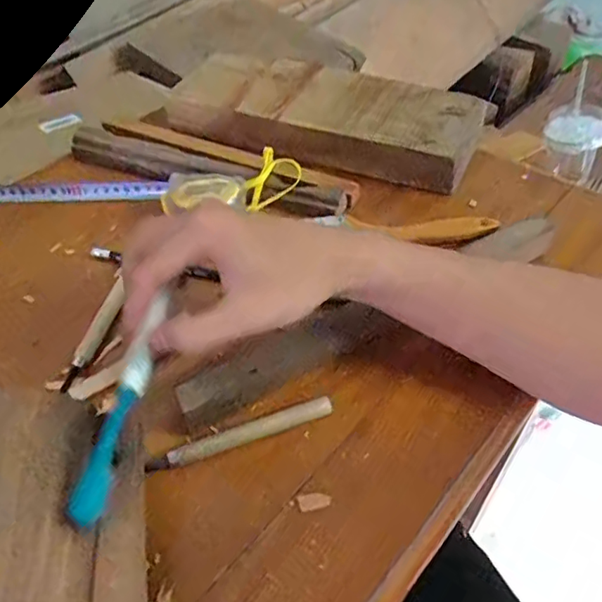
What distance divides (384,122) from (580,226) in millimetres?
201

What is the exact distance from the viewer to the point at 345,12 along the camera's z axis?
1351 mm

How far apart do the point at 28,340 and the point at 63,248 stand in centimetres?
9.3

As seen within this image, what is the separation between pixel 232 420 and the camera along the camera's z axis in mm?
362

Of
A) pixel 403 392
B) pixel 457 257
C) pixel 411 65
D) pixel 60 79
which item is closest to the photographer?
pixel 457 257

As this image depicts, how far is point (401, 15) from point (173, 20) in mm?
511

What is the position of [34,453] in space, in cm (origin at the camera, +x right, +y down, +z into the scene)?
(-12.7, 7.3, 26.7)

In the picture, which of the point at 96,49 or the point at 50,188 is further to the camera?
the point at 96,49

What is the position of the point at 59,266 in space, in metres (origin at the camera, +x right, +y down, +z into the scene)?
(-0.199, -0.028, 0.463)

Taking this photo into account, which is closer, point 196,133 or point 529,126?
point 196,133

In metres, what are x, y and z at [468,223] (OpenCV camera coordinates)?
(0.139, -0.064, 0.464)

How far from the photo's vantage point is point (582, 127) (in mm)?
813

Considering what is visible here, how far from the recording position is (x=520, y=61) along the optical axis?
48.01 inches

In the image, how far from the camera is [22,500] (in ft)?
0.82

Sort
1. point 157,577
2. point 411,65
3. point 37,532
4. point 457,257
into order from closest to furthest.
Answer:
point 37,532 → point 157,577 → point 457,257 → point 411,65

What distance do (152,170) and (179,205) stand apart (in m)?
0.10

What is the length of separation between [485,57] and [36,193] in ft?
3.43

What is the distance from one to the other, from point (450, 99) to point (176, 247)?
343 millimetres

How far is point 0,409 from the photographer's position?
0.27 metres

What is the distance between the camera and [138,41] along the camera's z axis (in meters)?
1.03

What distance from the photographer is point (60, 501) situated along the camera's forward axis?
0.854 feet

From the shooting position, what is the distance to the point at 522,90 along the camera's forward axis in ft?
4.29

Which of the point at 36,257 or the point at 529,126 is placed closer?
the point at 36,257
